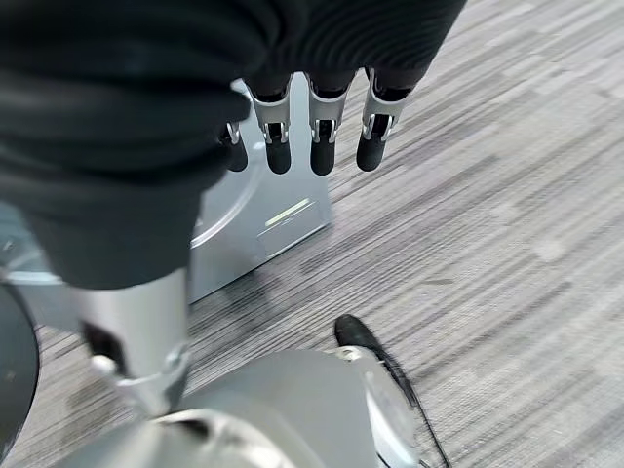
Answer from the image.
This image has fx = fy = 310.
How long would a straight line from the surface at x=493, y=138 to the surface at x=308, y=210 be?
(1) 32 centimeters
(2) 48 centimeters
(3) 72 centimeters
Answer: 2
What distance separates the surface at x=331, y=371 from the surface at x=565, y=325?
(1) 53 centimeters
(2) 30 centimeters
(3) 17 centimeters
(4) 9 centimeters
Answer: 1
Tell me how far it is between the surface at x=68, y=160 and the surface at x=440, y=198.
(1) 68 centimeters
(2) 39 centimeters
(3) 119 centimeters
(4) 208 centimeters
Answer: 1
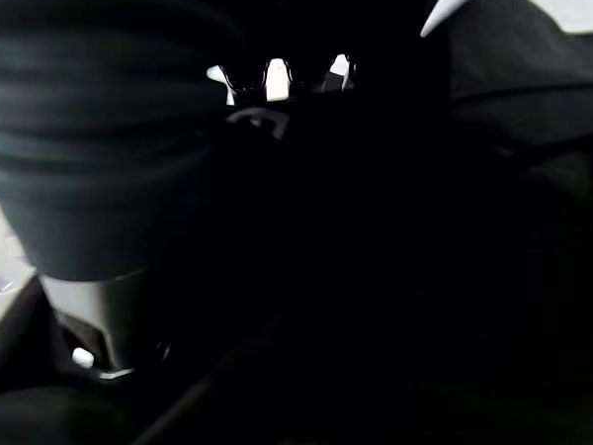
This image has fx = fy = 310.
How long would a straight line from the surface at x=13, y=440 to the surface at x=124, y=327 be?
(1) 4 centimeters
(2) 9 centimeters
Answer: 1
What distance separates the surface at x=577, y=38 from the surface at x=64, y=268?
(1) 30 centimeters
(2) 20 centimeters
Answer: 2
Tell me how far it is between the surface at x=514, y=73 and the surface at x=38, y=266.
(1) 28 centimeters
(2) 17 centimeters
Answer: 2
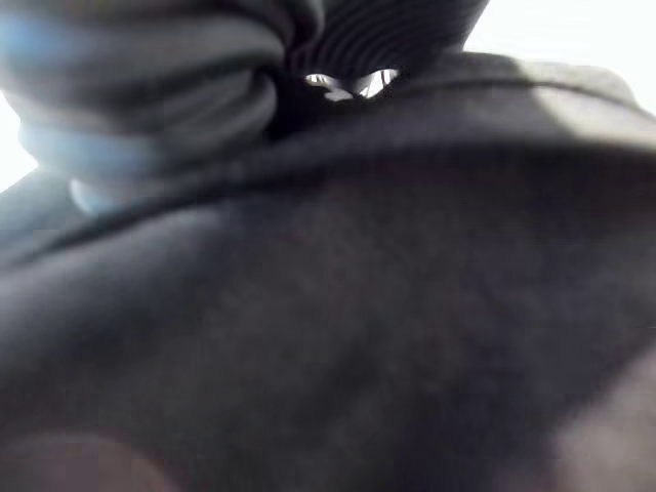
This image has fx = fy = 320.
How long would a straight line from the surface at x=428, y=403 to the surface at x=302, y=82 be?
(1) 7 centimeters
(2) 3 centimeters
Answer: 1
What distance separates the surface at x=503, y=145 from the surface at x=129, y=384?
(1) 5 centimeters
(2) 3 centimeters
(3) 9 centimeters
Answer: 3
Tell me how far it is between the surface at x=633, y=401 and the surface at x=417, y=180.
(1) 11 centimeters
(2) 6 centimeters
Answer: 2
